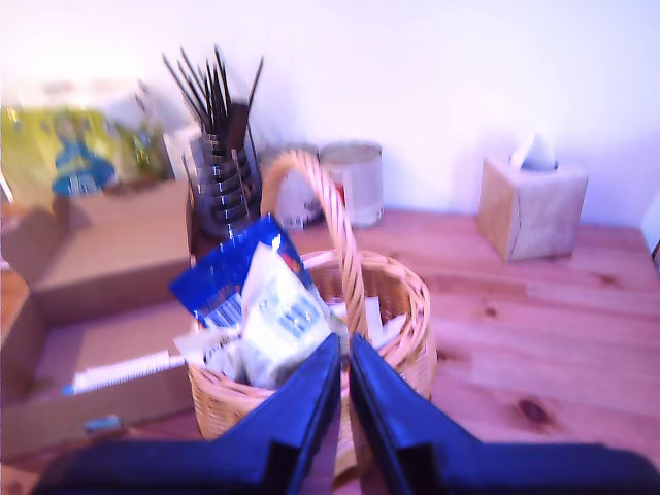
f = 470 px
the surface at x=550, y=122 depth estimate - 26.8in
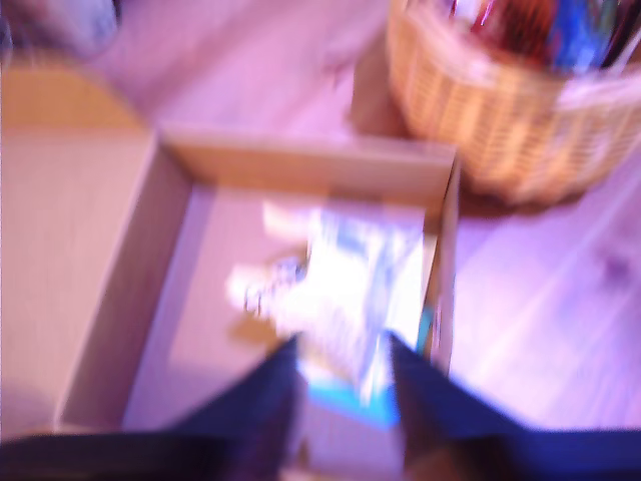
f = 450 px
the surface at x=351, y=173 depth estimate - 12.4in
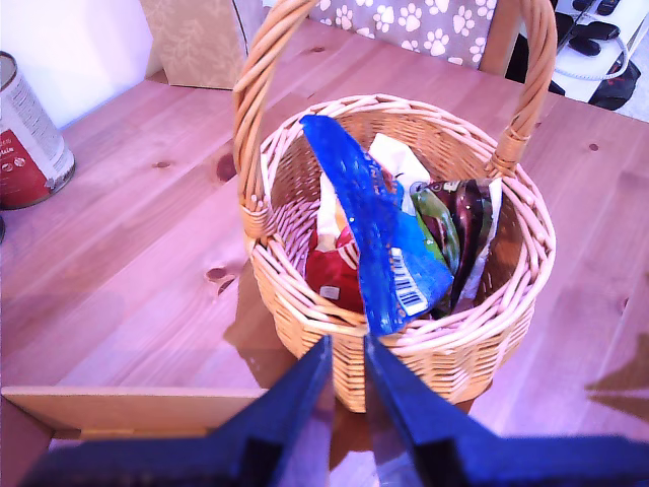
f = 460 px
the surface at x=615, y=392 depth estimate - 12.8in
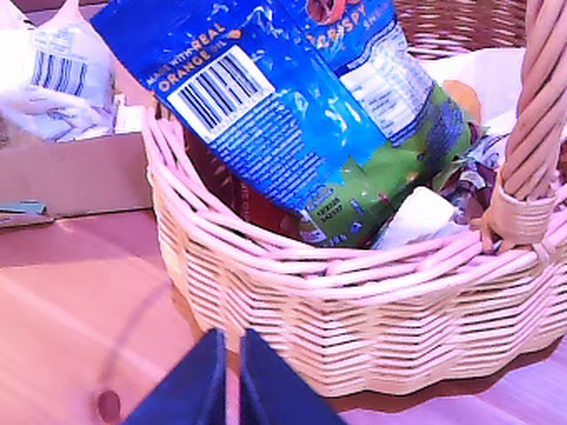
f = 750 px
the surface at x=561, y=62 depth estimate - 7.5in
